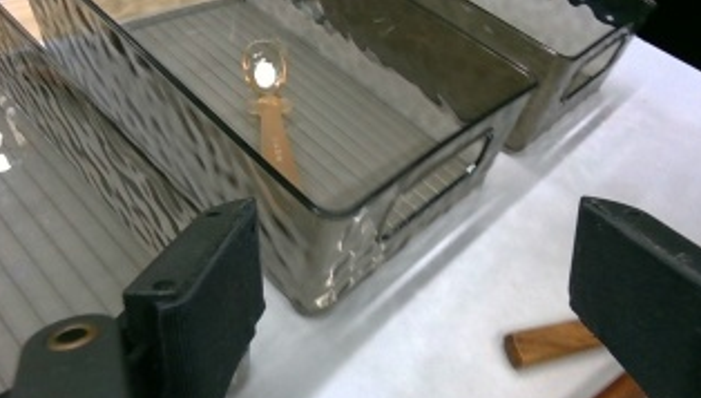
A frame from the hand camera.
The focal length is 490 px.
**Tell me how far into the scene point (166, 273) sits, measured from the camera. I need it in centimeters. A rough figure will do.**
Roughly 7 cm

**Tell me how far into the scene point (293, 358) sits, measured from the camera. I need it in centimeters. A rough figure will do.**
Roughly 21 cm

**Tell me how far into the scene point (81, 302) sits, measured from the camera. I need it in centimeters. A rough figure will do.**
Roughly 21 cm

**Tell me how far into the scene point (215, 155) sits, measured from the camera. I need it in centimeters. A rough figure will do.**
Roughly 21 cm

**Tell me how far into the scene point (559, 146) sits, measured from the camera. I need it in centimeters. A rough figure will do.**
Roughly 34 cm

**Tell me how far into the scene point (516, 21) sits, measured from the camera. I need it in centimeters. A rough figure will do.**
Roughly 43 cm

